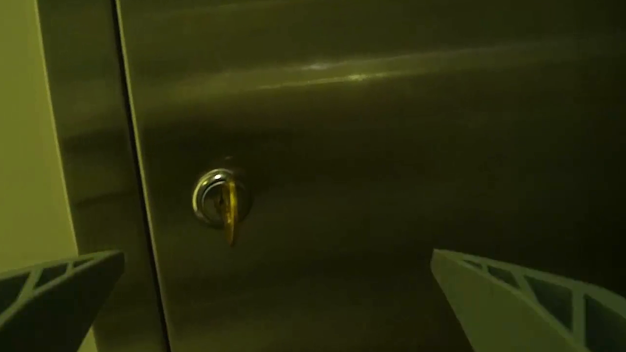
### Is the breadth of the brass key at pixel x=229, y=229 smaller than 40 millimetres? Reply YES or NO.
YES

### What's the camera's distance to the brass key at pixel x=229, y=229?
17.1 centimetres

